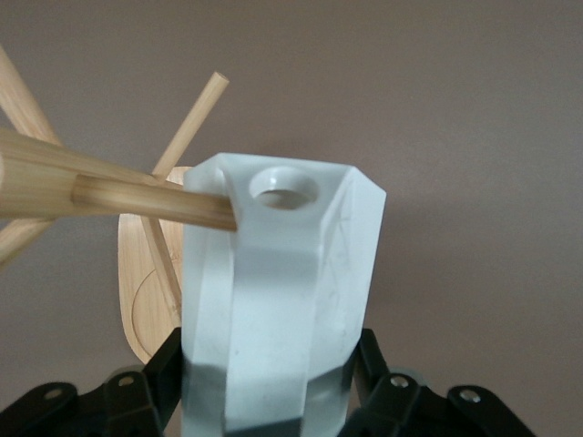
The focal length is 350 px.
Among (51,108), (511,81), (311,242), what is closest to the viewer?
(311,242)

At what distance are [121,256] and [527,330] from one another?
0.489 meters

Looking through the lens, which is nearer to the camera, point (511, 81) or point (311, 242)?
point (311, 242)

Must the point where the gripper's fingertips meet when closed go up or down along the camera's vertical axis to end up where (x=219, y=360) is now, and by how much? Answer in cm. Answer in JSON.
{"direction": "up", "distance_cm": 1.8}

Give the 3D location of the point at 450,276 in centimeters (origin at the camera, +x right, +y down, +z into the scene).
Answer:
(18.7, 6.5, 42.2)

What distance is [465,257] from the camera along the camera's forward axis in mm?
425

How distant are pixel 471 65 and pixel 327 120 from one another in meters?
0.192

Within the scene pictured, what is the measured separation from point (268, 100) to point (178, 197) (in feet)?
0.997

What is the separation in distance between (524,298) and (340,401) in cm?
41.6

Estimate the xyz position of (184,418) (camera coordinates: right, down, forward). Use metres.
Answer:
(-0.039, 0.070, 0.124)

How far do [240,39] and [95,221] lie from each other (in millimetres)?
240

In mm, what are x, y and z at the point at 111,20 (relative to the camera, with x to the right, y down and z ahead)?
(-181, -200, 346)

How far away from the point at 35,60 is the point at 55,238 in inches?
6.75

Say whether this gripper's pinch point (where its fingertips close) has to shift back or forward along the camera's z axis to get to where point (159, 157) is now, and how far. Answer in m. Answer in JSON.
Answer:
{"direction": "forward", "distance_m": 0.196}

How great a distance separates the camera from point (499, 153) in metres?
0.428

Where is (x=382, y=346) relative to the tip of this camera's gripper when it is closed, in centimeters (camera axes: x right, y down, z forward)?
(11.3, 8.2, 24.6)

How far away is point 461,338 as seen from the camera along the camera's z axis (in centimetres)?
42.8

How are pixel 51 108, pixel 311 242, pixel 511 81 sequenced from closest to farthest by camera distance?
pixel 311 242, pixel 51 108, pixel 511 81

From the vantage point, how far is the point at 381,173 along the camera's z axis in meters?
0.402

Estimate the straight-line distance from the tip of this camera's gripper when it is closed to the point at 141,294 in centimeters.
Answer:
24.0

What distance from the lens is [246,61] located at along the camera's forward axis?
1.218ft

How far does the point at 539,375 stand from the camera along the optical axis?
1.473 feet

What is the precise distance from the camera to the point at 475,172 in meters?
0.423

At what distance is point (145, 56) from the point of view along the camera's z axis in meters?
0.353

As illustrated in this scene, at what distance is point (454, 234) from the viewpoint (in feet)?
1.382

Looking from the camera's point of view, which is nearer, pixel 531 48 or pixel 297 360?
pixel 297 360

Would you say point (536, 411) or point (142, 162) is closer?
point (142, 162)
